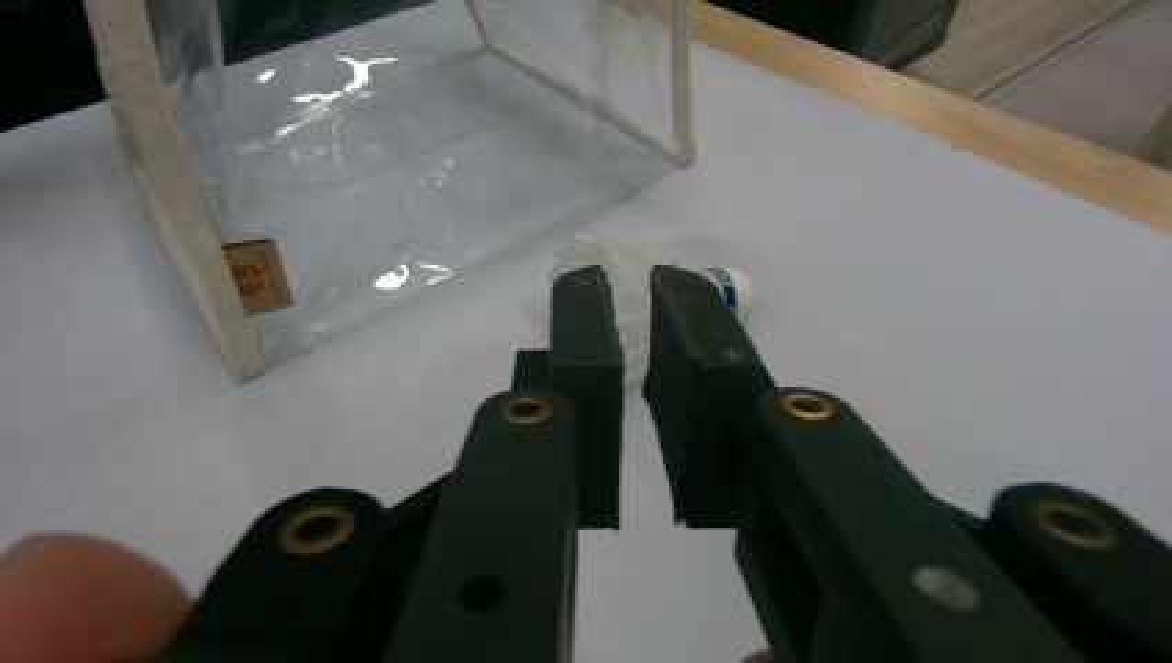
I need the actual distance from the small brown label at 252,280 to the bag at 385,125, not the on-screen one. Use millimeters.
About 184 millimeters.
Jaw opening for the small brown label at 252,280 in millimeters?
About 17 millimeters.
Quick one: depth of the small brown label at 252,280 in millimeters?
About 224 millimeters.
